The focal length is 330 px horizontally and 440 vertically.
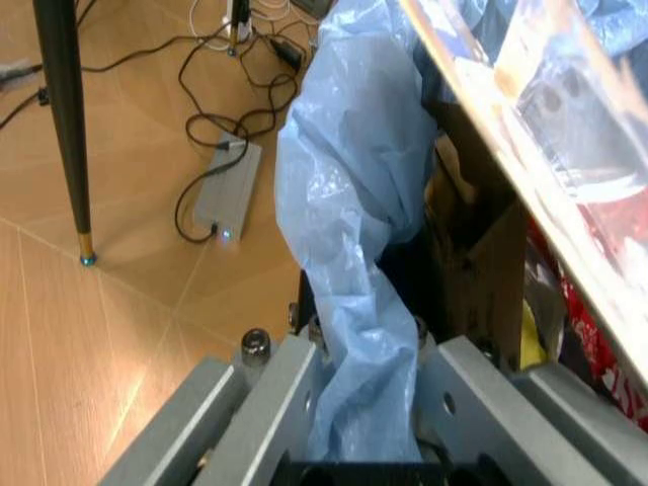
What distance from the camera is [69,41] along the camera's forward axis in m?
0.46

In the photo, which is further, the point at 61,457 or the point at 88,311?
the point at 88,311

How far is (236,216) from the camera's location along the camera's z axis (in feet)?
3.01

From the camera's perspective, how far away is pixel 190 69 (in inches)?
44.82

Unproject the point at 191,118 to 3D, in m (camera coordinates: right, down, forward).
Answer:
(-0.419, -0.302, 1.054)

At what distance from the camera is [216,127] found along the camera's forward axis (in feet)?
3.50

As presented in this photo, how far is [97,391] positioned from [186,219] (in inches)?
14.70

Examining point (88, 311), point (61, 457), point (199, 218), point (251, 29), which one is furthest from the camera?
point (251, 29)

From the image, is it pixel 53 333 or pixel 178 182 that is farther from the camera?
pixel 178 182

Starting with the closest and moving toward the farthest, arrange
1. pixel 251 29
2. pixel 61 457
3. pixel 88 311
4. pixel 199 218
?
pixel 61 457 < pixel 88 311 < pixel 199 218 < pixel 251 29

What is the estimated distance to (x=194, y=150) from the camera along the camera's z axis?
1.01 meters

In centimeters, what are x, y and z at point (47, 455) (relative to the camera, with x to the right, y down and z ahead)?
(-53.0, 30.5, 62.7)

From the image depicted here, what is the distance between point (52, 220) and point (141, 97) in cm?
38.9

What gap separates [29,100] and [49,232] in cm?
33.8

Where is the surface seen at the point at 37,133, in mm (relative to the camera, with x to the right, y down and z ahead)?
(-765, -223, 876)

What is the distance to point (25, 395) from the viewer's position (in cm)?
65.3

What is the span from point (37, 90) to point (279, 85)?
28.89 inches

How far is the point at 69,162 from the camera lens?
581mm

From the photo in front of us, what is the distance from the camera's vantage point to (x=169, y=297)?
812mm

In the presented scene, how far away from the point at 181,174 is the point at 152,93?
0.26 metres

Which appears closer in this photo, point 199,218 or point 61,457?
point 61,457

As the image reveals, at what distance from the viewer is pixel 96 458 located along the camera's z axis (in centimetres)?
64.8

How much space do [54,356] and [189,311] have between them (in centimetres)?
27.6
